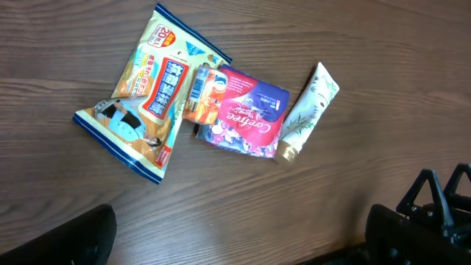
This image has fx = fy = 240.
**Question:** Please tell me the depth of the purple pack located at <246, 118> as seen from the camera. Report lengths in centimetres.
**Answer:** approximately 36.9 centimetres

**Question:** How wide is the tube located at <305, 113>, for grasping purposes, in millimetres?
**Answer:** approximately 54 millimetres

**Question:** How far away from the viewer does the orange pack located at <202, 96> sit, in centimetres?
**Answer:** approximately 31.1 centimetres

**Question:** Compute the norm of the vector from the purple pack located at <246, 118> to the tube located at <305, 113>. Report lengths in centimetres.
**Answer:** approximately 13.6 centimetres

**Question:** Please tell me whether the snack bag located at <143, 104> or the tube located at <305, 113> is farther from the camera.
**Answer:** the tube

